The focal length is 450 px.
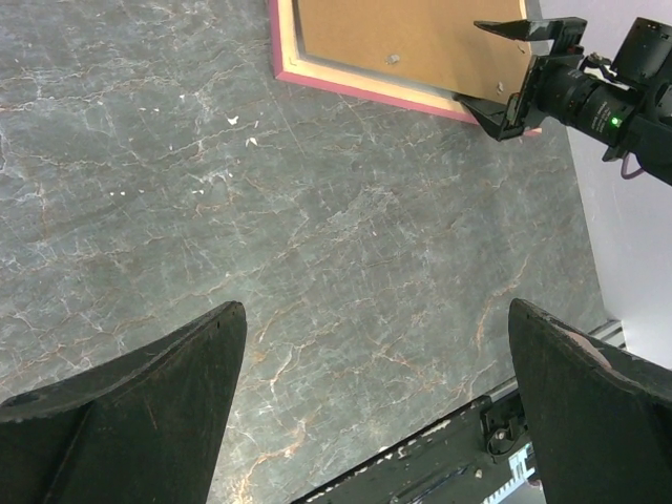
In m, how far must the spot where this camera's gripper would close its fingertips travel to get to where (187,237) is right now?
0.281

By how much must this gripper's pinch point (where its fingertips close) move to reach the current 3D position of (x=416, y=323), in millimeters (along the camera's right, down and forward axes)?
(79, 63, 364)

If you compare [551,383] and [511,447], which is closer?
[551,383]

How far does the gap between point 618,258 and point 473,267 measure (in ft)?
1.199

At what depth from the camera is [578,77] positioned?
1.533ft

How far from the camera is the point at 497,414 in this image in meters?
0.554

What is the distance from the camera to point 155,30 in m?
0.401

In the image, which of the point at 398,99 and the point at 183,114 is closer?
the point at 183,114

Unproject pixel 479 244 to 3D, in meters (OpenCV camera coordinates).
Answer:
(0.191, -0.010, 0.589)

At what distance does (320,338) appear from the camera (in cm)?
44.7

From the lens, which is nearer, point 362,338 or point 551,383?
point 551,383

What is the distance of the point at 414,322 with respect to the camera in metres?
0.511

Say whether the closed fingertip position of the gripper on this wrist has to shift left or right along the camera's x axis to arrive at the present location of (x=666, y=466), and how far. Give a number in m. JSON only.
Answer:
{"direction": "right", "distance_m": 0.035}

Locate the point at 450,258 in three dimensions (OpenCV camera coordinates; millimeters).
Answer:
(144, 9, 555)

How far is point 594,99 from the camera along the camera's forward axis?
1.472ft

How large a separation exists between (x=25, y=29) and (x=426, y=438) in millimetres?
515

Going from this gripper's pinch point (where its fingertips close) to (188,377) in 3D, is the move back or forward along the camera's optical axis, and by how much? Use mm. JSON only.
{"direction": "back", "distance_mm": 41}

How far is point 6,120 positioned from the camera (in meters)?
0.338

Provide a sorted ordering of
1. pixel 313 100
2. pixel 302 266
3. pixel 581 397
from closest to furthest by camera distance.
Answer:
pixel 581 397
pixel 302 266
pixel 313 100

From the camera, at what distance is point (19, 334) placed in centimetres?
32.7

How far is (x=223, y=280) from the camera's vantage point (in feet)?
1.325

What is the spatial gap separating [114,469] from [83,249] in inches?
12.32

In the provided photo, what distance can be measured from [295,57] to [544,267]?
466 millimetres

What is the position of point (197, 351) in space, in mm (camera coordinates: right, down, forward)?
(-33, 24, 113)

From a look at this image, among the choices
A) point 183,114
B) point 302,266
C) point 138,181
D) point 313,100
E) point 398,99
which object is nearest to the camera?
point 138,181

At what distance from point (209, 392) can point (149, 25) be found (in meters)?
0.381
